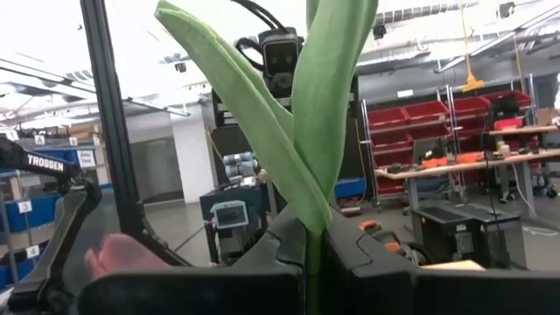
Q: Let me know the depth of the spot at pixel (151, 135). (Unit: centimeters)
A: 483.6
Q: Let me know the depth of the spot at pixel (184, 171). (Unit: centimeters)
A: 487.4
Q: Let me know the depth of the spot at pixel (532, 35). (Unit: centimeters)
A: 419.8
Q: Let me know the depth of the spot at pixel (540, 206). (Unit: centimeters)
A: 323.7
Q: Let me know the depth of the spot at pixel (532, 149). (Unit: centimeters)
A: 285.0
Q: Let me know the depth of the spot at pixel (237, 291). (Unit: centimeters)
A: 3.5
